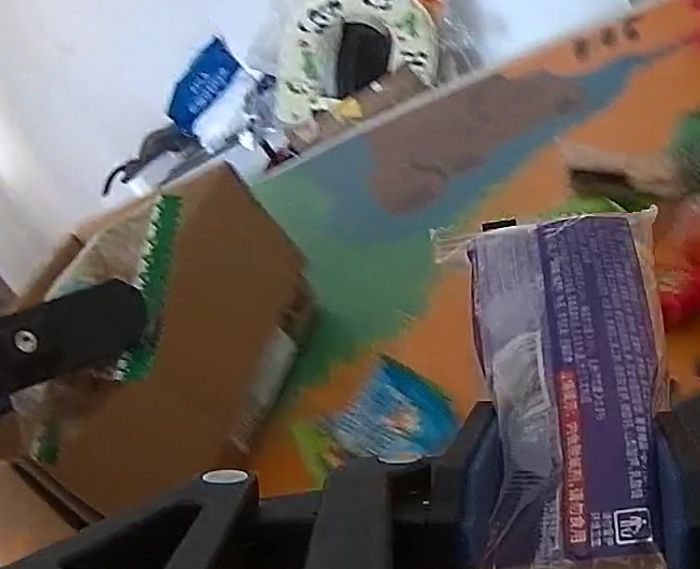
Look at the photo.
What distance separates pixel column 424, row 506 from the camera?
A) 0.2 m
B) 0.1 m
B) 0.1 m
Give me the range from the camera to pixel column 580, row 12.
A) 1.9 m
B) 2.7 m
A) 1.9 m
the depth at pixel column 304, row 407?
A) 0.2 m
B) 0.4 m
B) 0.4 m
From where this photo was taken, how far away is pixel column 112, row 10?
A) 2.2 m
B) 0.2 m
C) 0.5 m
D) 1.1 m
A) 2.2 m
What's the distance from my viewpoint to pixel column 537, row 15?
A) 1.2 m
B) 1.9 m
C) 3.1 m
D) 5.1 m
B) 1.9 m
